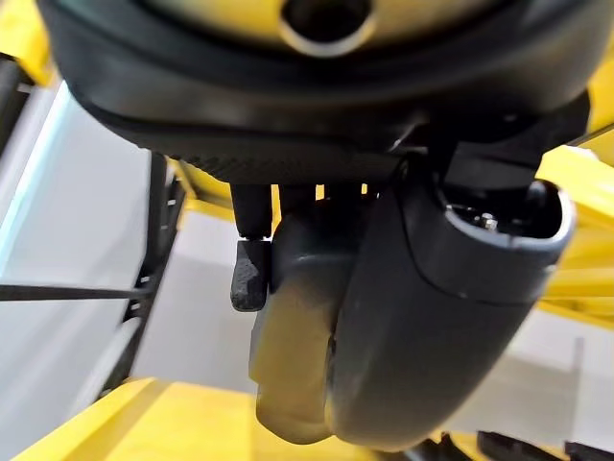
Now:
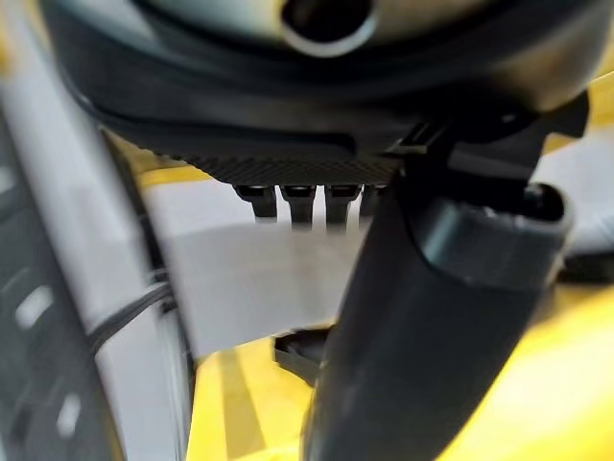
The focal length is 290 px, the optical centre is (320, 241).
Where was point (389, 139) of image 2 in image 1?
on the gripper
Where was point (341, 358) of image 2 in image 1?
on the gripper
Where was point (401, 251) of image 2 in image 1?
on the gripper
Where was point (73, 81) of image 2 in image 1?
on the gripper
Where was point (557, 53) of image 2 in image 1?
on the gripper
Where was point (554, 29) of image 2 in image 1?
on the gripper
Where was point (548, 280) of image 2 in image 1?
on the gripper
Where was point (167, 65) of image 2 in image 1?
on the gripper
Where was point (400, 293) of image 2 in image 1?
on the gripper
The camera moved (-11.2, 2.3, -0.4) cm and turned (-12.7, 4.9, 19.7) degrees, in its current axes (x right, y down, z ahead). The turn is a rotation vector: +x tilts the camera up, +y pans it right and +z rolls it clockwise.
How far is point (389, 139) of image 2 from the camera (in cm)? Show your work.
Match in image 1: it moves with the camera, so can't triangulate
Depth ≈ 6.0 cm
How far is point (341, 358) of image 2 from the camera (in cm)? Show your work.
Match in image 1: it moves with the camera, so can't triangulate
Depth ≈ 8.2 cm
